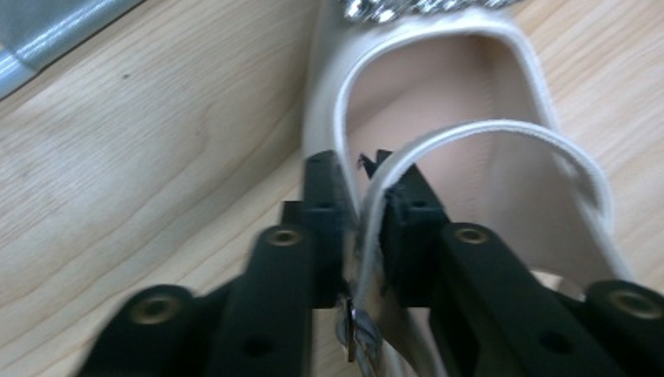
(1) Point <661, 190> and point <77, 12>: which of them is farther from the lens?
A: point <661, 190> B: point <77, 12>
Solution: A
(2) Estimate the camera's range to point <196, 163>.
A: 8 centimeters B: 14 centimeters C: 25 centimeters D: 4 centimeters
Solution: B
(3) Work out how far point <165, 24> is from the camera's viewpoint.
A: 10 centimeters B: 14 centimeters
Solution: B
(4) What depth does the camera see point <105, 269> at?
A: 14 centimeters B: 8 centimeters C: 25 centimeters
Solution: A
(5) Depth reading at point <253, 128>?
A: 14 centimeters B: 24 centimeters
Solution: A
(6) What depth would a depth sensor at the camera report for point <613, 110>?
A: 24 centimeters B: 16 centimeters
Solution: B
